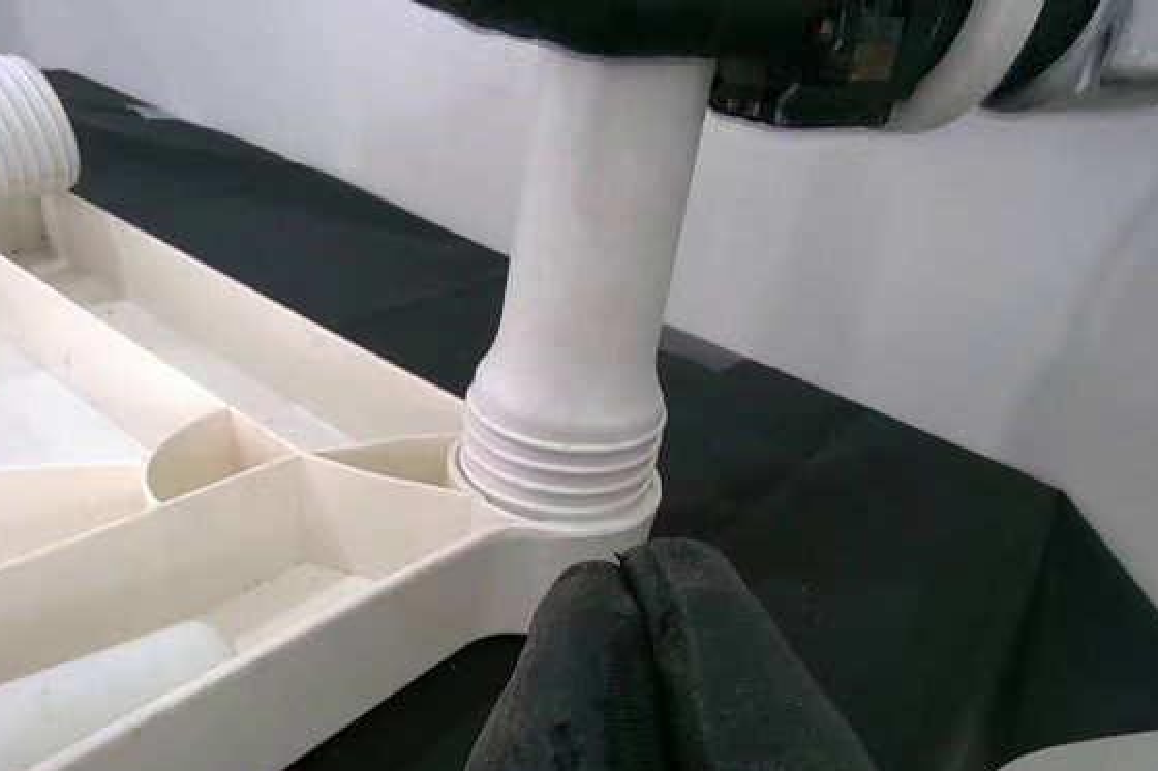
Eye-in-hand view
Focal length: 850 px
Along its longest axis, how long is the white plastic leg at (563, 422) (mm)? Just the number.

99

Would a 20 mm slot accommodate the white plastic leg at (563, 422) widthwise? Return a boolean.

false

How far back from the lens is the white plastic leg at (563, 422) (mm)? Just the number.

193

